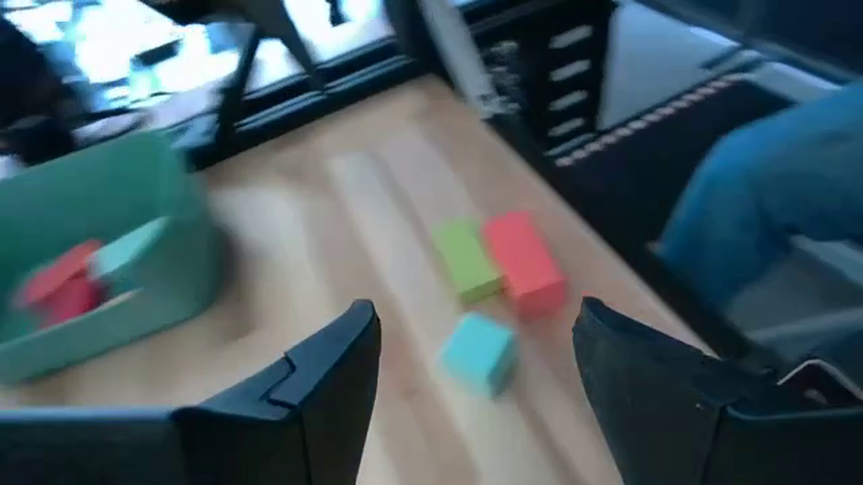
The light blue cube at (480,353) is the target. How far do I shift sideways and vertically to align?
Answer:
In the wrist camera view, aligning the jaws with the light blue cube at (480,353) takes a move of 1.4 centimeters to the right and 7.8 centimeters down.
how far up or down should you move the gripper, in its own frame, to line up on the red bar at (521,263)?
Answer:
The gripper's vertical error to the red bar at (521,263), expressed in its own frame, is 4.4 centimeters down.
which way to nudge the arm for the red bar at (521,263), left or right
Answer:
From the hand's current position, the red bar at (521,263) is to the right.
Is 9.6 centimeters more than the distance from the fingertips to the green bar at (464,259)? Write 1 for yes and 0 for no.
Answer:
0
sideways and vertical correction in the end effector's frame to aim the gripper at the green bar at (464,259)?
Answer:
In the gripper's frame, pointing the fingers straight at the green bar at (464,259) calls for a shift of 0.8 centimeters to the right and 5.2 centimeters down.
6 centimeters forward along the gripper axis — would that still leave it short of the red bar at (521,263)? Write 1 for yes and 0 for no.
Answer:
1
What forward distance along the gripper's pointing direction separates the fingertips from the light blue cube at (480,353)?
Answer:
In the pointing direction, the distance still to close between the jaws and the light blue cube at (480,353) is 10.3 centimeters.
